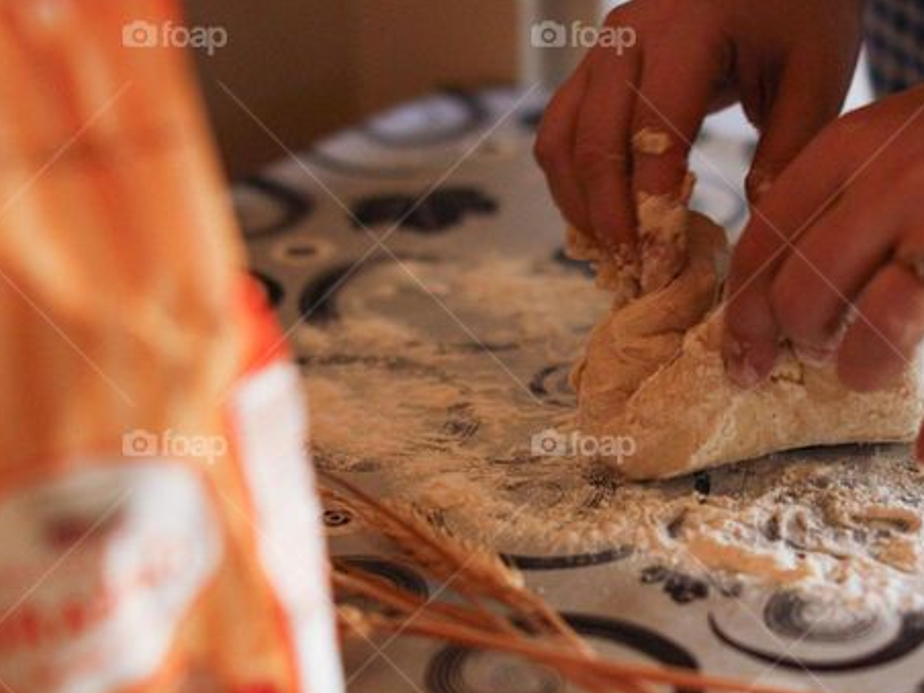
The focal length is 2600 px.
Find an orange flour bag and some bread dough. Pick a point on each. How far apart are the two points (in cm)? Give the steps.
Orange flour bag: pixel (54, 456), depth ≈ 61.8 cm
Bread dough: pixel (694, 393), depth ≈ 86.2 cm
Difference across the image ≈ 16.8 cm
Depth difference = 86.2 − 61.8 = 24.4 cm
Distance = √(difference across the image² + depth difference²) = √(16.8² + 24.4²) = 29.6 cm
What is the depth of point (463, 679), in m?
0.778
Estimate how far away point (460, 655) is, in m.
0.789
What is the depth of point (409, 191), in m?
1.145
